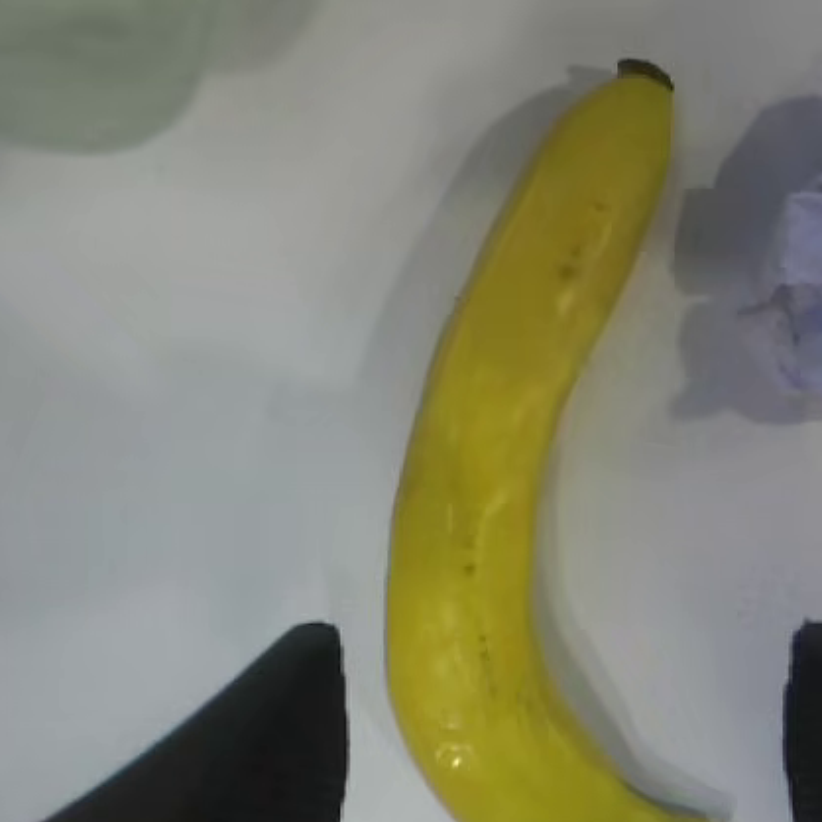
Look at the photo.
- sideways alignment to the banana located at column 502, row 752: left 0.5 inches
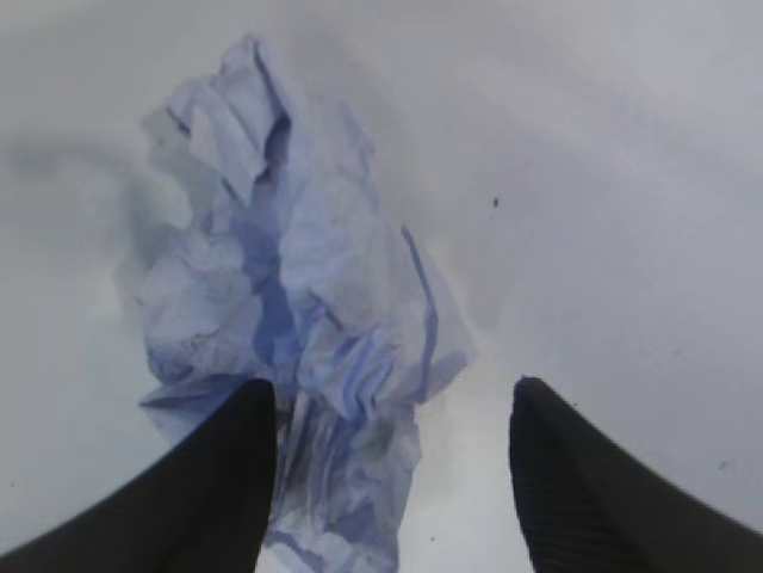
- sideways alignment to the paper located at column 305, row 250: left 0.7 inches
